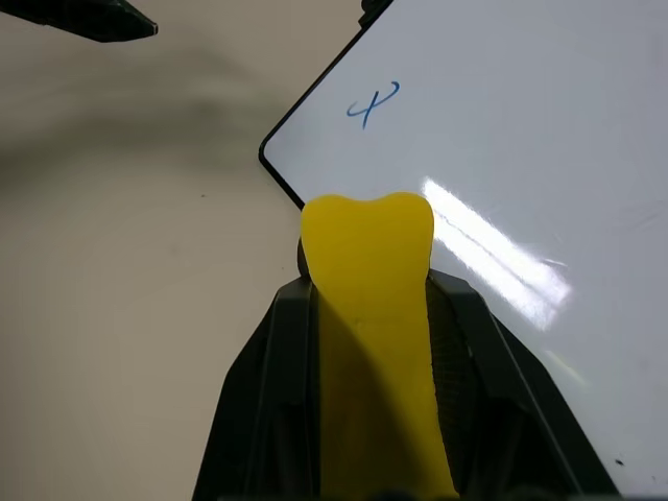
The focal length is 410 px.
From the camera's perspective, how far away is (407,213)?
10.0cm

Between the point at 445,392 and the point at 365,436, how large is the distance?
0.058 ft

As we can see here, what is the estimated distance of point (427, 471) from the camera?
0.258 ft

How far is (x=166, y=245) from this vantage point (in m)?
0.235

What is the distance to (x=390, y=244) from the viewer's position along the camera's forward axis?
96 millimetres

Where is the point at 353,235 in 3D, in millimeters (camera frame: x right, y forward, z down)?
(6, 96, -3)

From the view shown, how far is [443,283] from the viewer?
8.7cm

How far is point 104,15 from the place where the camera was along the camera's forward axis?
0.683 feet

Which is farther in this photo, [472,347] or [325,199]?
[325,199]

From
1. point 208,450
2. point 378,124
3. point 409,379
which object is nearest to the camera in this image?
point 208,450

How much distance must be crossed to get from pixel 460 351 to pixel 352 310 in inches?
1.03

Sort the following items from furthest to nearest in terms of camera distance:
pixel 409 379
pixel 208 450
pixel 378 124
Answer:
1. pixel 378 124
2. pixel 409 379
3. pixel 208 450

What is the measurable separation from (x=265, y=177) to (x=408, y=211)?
182 millimetres

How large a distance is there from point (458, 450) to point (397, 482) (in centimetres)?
1.5

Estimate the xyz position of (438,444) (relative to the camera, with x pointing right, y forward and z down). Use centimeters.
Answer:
(2.2, 8.1, 3.8)

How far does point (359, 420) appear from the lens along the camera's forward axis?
0.081 m

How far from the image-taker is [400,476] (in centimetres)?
7.8

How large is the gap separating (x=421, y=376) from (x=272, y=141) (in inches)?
8.72

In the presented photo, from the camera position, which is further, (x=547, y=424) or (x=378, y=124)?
(x=378, y=124)

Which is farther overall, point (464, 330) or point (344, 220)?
point (344, 220)

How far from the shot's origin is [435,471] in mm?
79

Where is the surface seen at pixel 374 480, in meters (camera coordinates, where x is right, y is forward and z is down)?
(0.009, 0.078, 0.044)

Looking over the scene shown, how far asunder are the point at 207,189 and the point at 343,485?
21.8 cm
